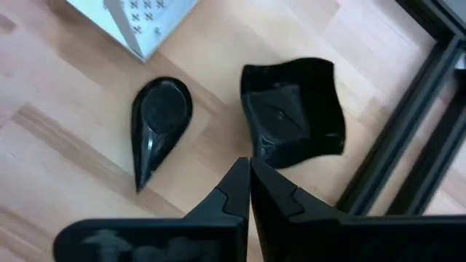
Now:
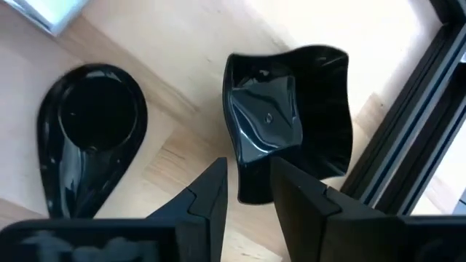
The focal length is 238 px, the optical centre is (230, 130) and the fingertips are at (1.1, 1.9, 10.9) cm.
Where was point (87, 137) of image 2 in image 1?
[156, 121]
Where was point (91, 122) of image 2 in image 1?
[159, 112]
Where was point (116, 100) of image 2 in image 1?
[174, 99]
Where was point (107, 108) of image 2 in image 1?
[168, 104]
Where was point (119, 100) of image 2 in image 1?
[176, 99]
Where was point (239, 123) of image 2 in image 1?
[256, 119]
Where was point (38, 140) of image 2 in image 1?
[131, 123]
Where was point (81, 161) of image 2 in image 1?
[151, 134]
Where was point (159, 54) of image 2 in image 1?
[201, 71]
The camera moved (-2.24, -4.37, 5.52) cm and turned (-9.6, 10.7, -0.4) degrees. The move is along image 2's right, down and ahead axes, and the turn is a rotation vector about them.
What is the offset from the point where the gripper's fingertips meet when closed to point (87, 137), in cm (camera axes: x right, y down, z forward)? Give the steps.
In image 1: (156, 121)
Lens distortion: small
With the camera's turn undone = (156, 121) rotated by (9.6, -10.7, 0.4) degrees = (101, 77)
Shift in y = 77 - 137 = -60 px
Pixels from centre = 77 - 130 = -53 px
Depth = (focal length * move down - pixels from centre * move ahead) / shift = (238 * (-4.37) - (-53) * 5.52) / (-60) = (-1040.06 - (-292.56)) / (-60) = -747.5 / (-60) = 12.5 cm
Right of the camera = (x - centre x) * depth / focal length = (87 - 230) * 12.5 / 238 = -7.5 cm
Down from the camera = (y - centre y) * depth / focal length = (137 - 130) * 12.5 / 238 = 0.4 cm
Offset = (right, down, depth) - fingertips = (-7.5, 0.4, 12.5) - (1.1, 1.9, 10.9) = (-8.6, -1.5, 1.6) cm
If I closed now, would that point be between the fingertips? no
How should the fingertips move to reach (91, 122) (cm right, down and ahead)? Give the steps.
In image 1: (159, 112)
Lens distortion: small
With the camera's turn undone = (159, 112) rotated by (9.6, -10.7, 0.4) degrees = (104, 67)
Shift in y = 67 - 122 = -55 px
Pixels from centre = 67 - 130 = -63 px
Depth = (focal length * move down - pixels from centre * move ahead) / shift = (238 * (-4.37) - (-63) * 5.52) / (-55) = (-1040.06 - (-347.76)) / (-55) = -692.3 / (-55) = 12.6 cm
Right of the camera = (x - centre x) * depth / focal length = (91 - 230) * 12.6 / 238 = -7.4 cm
Down from the camera = (y - centre y) * depth / focal length = (122 - 130) * 12.6 / 238 = -0.4 cm
Offset = (right, down, depth) - fingertips = (-7.4, -0.4, 12.6) - (1.1, 1.9, 10.9) = (-8.5, -2.3, 1.7) cm
If I closed now, would that point be between the fingertips? no
